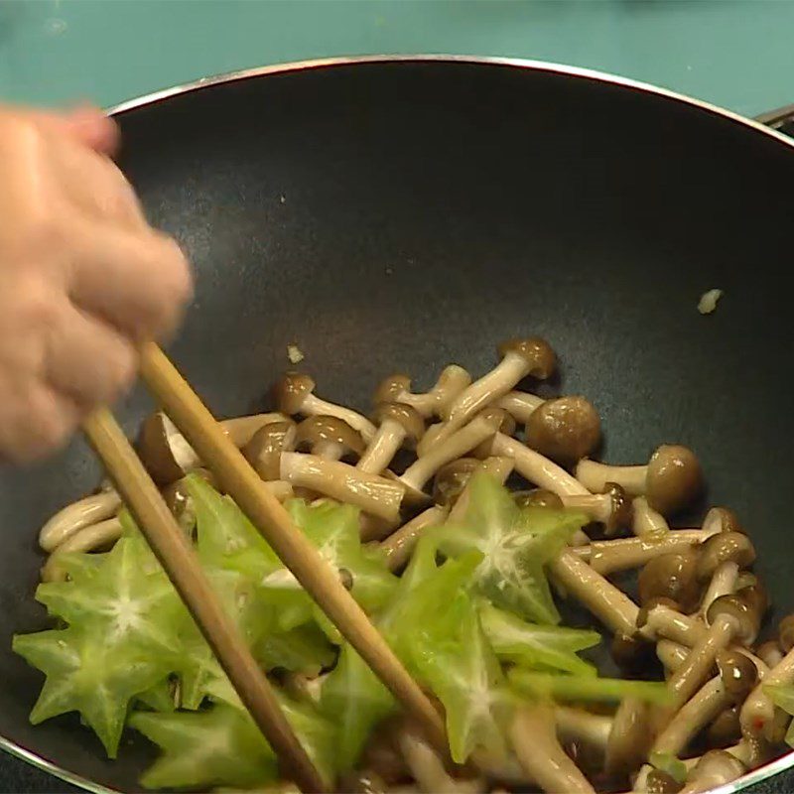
Query: How far is the shimeji mushroom seen at (178, 449) located from the white mushroom stem seen at (638, 549) in centimetres?
Result: about 16.8 centimetres
Query: How long is the white mushroom stem seen at (638, 549) in reality in centimetres?
Result: about 4.4 centimetres
Query: The shimeji mushroom seen at (178, 449) — real length in centimetres?
Result: about 5.4 centimetres
Query: For my lab report, what is the width of the brown mushroom cap seen at (564, 429) in centimetres?
Result: about 2.5 centimetres
Query: Would the shimeji mushroom seen at (178, 449) make it through a 1.3 centimetres-wide passage? Return a boolean.
Result: false
Query: need width of the white mushroom stem seen at (638, 549)
Give it in centimetres.
Result: about 1.0 centimetres
